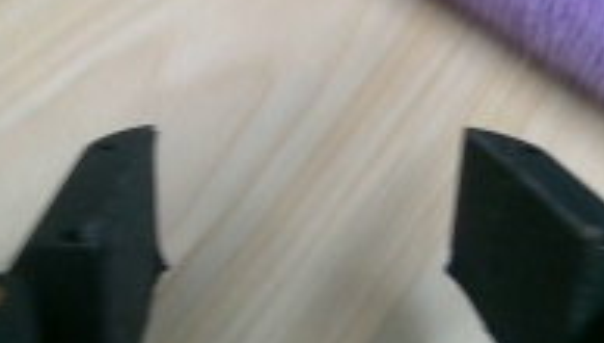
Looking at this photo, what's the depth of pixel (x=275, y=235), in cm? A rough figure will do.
Maybe 12 cm.
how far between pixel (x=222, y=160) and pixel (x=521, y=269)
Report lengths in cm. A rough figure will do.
6 cm
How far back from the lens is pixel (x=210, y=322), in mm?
The camera is 115 mm from pixel (x=210, y=322).
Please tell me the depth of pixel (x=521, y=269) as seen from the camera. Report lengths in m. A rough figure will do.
That's 0.08 m.
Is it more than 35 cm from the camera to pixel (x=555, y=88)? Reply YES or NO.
NO
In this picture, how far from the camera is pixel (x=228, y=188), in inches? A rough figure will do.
Maybe 5 in.
